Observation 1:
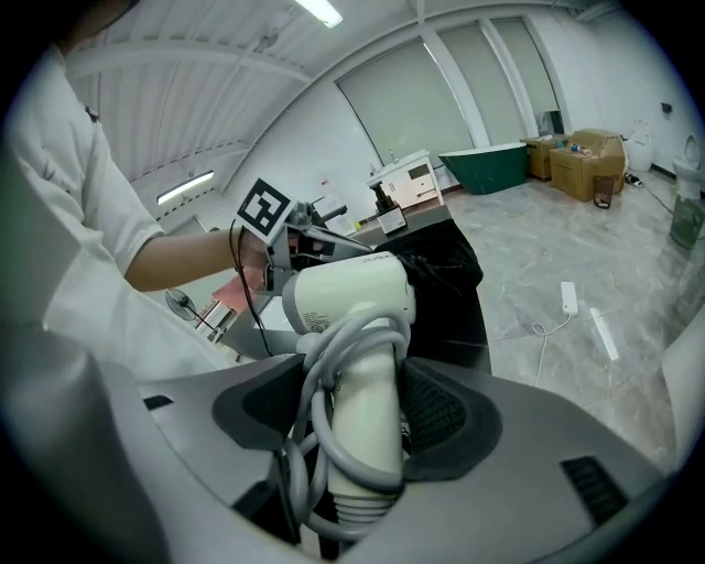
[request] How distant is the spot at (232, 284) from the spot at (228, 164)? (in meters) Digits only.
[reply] 3.94
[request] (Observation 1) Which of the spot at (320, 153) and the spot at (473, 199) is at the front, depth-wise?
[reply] spot at (473, 199)
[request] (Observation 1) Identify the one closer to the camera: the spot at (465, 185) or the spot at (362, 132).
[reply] spot at (465, 185)
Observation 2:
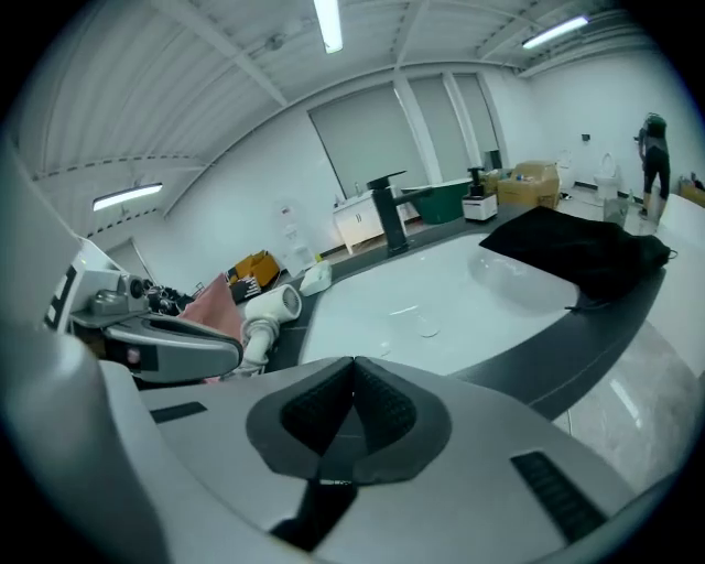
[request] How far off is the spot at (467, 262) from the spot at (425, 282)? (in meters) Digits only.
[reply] 0.09
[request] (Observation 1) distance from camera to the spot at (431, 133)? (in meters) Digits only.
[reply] 2.05
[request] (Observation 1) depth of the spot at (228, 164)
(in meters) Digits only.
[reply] 3.07
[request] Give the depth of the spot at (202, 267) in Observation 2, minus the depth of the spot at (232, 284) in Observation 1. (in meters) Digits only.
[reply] 2.09
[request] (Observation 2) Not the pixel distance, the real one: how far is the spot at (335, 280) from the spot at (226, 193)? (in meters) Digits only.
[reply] 3.67
